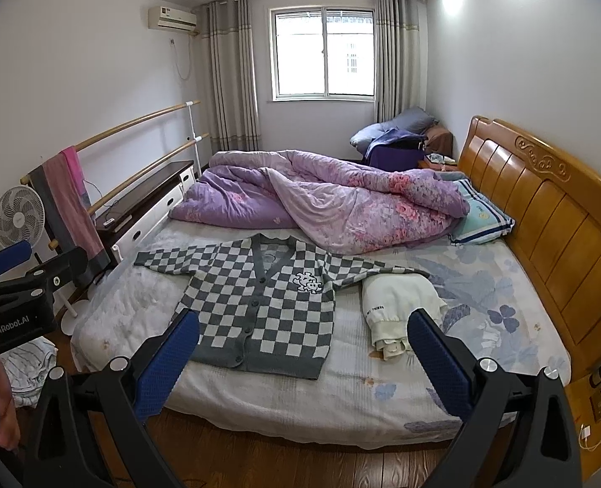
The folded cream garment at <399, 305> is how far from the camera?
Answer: approx. 2.6 ft
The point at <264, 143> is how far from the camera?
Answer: approx. 11.3 ft
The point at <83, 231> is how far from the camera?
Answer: approx. 4.3 ft
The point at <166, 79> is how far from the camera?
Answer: approx. 7.6 ft
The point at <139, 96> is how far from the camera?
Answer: approx. 6.5 ft
